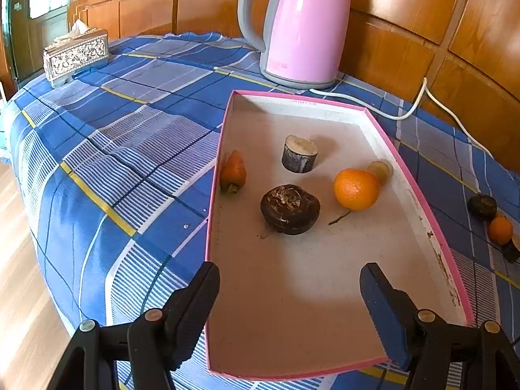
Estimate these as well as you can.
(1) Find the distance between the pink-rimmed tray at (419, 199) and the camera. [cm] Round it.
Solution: 21 centimetres
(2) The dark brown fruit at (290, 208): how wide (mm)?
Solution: 43 millimetres
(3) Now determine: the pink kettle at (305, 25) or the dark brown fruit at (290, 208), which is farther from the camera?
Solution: the pink kettle
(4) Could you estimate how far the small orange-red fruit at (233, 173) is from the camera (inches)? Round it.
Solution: 8 inches
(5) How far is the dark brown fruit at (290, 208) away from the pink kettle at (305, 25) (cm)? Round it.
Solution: 31 centimetres
